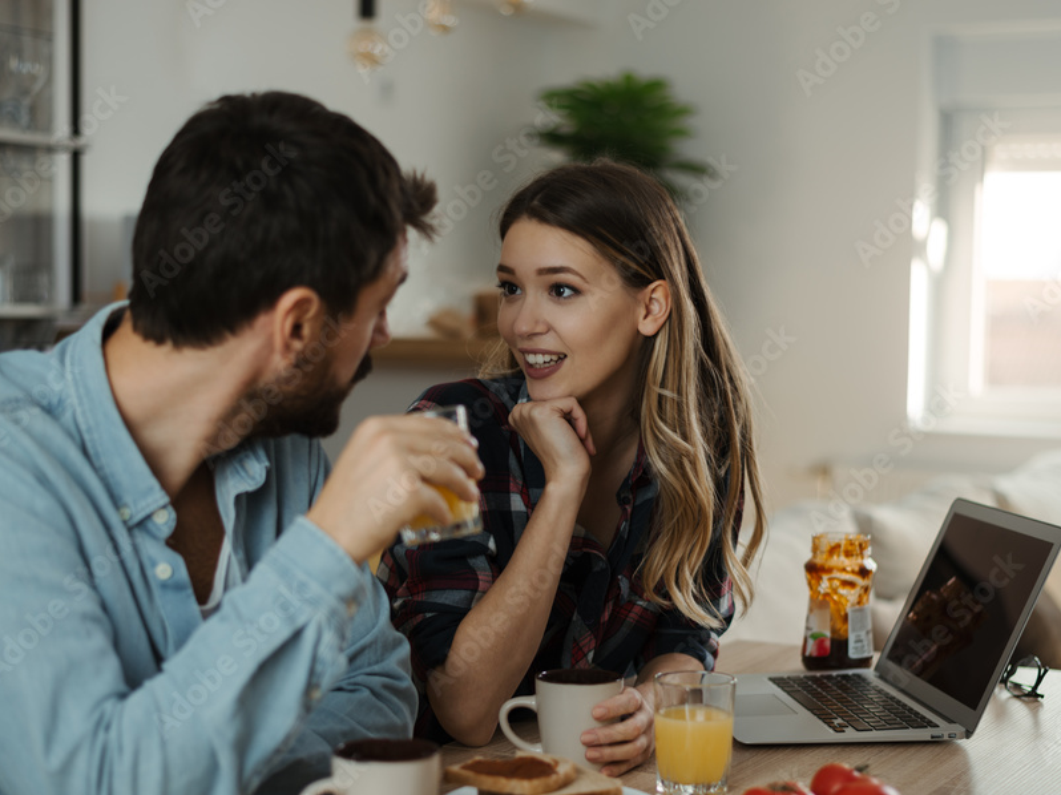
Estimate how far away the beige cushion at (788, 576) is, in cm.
270.3
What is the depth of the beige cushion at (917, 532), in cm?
296.9
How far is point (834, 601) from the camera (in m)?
1.645
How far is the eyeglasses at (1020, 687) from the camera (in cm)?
161.7
